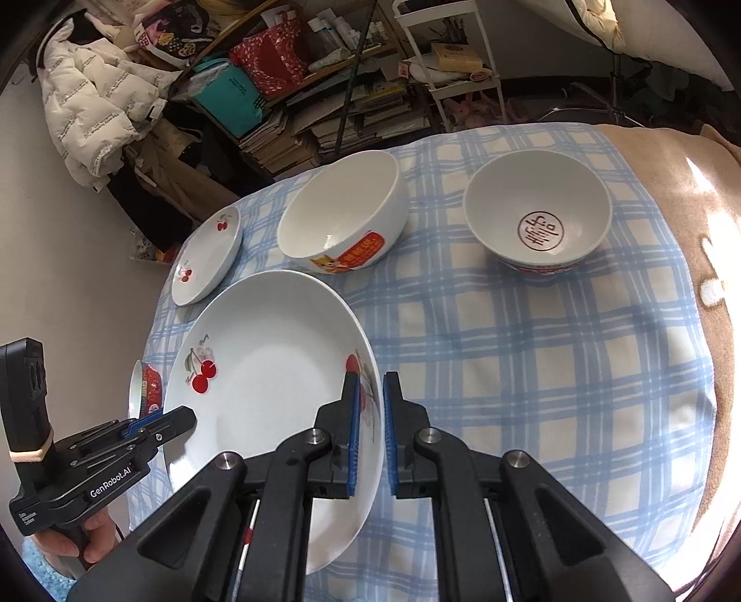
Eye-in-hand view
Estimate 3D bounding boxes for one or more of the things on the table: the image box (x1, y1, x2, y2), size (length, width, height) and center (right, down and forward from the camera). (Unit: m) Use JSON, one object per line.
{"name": "white bowl", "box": [463, 150, 612, 273], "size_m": [0.113, 0.107, 0.047], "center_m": [0.130, -0.072, 0.185]}

